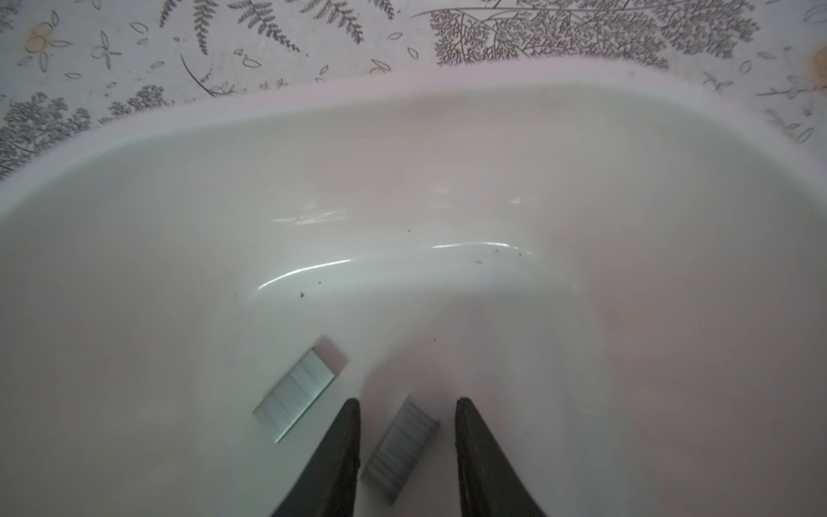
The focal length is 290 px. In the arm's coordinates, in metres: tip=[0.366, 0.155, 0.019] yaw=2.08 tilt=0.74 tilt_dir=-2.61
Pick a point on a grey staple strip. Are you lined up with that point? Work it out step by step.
Grey staple strip: at (308, 378)
Going straight down, the gripper lands at: (405, 414)
Offset right in the image ~ -0.032 m
Offset up in the image ~ 0.012 m
Image right, in the arm's axes = (cos(yaw), sin(yaw)) = (cos(2.08), sin(2.08)) = (-0.487, 0.873)
Image up, in the arm's axes = (-sin(yaw), cos(yaw)) = (-0.873, -0.487)
Move = offset right * image right + offset up * image up = -0.032 * (-0.487, 0.873) + 0.012 * (-0.873, -0.487) = (0.005, -0.034) m
New position = tip + move = (0.366, 0.155) + (0.005, -0.034) = (0.371, 0.121) m
Length of the move = sqrt(0.005**2 + (-0.034)**2) = 0.034 m
Lined up (within 0.02 m)? 0.034 >= 0.02, so no
